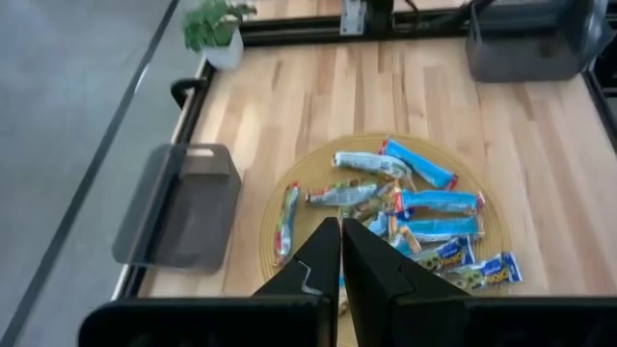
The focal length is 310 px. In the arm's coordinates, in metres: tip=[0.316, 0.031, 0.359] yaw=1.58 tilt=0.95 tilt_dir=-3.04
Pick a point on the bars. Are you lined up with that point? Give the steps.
Bars: pixel (405, 208)
Spot straight below the gripper: (357, 343)
Offset right in the picture ≈ 0.083 m
Offset up in the picture ≈ 0.166 m
Picture right, in the arm's axes = (cos(yaw), sin(yaw)) = (cos(1.58), sin(1.58)) = (-0.009, 1.000)
Picture up, in the arm's axes = (-sin(yaw), cos(yaw)) = (-1.000, -0.009)
Move = offset right × picture right + offset up × picture up = 0.083 × (-0.009, 1.000) + 0.166 × (-1.000, -0.009) = (-0.167, 0.082) m
New position = tip + move = (0.316, 0.031) + (-0.167, 0.082) = (0.149, 0.113) m
Length of the move = √((-0.167)² + 0.082²) = 0.186 m
Lined up (within 0.02 m)? 0.186 ≥ 0.02, so no
